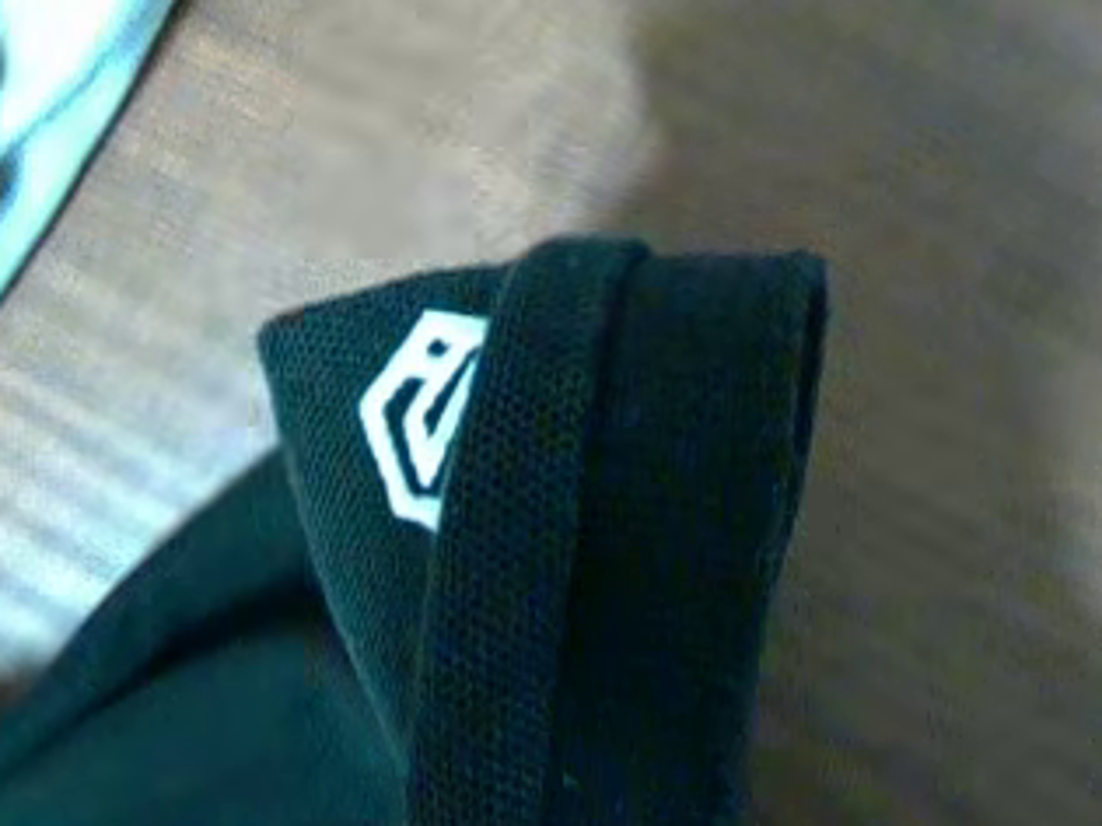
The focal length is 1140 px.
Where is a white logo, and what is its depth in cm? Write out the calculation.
Location: (414, 397)
Edge pixels: (389, 501), (436, 314)
Span in the image = √((436 - 389)² + (501 - 314)²) = 193 px
Real span ≈ 1.6 cm
Depth = focal length × real span / span in the image = 1140 × 1.6 / 193 = 9.5 cm
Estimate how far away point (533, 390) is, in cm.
8.3
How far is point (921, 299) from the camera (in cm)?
19.2
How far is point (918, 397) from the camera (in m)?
0.195
